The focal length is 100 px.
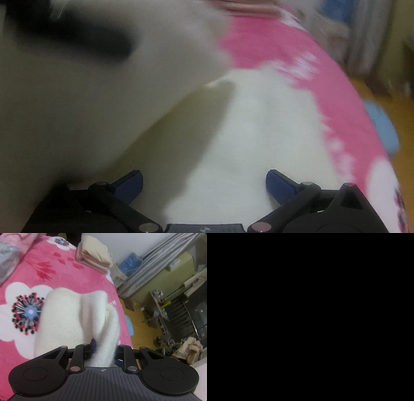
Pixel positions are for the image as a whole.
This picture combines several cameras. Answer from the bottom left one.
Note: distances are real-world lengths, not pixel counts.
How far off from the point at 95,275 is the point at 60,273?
0.712 ft

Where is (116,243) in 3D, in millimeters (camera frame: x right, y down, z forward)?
(198, -1135, 1151)

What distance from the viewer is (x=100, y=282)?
507 millimetres

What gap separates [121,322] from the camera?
0.457 metres

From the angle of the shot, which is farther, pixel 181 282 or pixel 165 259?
pixel 181 282

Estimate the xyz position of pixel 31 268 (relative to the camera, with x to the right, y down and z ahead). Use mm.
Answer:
(-280, -190, 260)

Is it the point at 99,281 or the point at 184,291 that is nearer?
the point at 99,281

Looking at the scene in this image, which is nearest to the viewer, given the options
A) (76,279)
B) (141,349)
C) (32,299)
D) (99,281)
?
(141,349)

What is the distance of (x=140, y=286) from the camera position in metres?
1.471

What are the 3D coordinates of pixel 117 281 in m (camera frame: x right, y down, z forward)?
(0.243, -0.631, 1.578)

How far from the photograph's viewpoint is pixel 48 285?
0.943 feet

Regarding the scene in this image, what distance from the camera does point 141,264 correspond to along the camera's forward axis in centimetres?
128.2

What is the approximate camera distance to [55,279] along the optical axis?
1.060 feet

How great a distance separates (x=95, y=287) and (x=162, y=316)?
1.420 meters

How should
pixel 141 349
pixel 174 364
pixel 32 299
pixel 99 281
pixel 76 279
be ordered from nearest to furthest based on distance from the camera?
pixel 174 364 < pixel 141 349 < pixel 32 299 < pixel 76 279 < pixel 99 281

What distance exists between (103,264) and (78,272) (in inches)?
7.65

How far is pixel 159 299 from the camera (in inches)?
60.18

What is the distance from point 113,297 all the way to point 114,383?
0.487 meters

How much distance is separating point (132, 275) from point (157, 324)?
169.7 cm

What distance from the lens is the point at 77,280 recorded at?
40.1cm

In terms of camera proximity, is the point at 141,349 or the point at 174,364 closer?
the point at 174,364

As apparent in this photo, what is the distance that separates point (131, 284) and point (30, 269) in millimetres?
1474

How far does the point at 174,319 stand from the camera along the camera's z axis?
7.351 feet
